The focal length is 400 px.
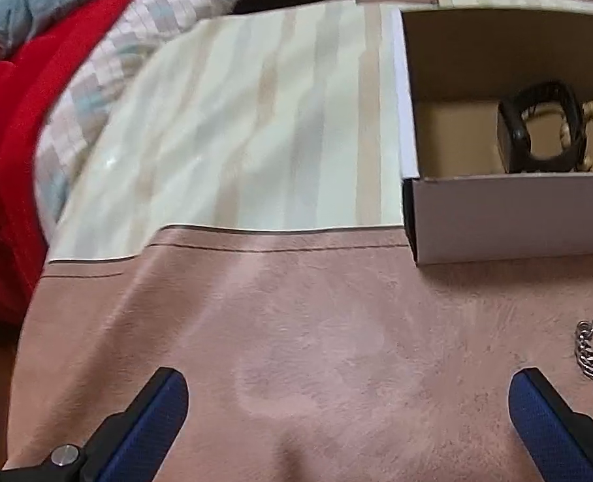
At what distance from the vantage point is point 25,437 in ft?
0.663

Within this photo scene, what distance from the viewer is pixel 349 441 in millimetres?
157

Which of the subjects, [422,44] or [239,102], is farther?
[239,102]

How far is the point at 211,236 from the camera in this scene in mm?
222

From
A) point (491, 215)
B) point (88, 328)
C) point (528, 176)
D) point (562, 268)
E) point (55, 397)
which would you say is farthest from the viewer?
point (88, 328)

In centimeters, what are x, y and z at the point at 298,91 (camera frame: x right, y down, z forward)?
(0.0, -10.5, 26.7)

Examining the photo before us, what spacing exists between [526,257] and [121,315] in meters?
0.214

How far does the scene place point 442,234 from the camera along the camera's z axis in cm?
15.8

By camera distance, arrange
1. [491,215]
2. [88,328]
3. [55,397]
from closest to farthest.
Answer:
[491,215] < [55,397] < [88,328]

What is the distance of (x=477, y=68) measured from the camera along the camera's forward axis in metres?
0.205

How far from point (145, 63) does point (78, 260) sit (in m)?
0.230

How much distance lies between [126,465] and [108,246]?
0.205 metres

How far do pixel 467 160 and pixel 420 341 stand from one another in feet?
0.348

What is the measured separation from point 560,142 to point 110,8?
0.518 m

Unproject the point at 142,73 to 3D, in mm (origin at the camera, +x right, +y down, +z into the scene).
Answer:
(-157, -166, 355)

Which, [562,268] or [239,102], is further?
[239,102]

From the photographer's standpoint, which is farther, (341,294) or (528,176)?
(341,294)

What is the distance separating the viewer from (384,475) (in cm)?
14.6

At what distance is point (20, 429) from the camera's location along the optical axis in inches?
8.16

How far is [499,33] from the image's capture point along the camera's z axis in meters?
0.181

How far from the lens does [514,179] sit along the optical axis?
11.9 centimetres

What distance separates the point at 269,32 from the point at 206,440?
32.2 cm

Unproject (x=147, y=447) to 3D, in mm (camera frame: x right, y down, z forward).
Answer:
(-38, 49, 84)
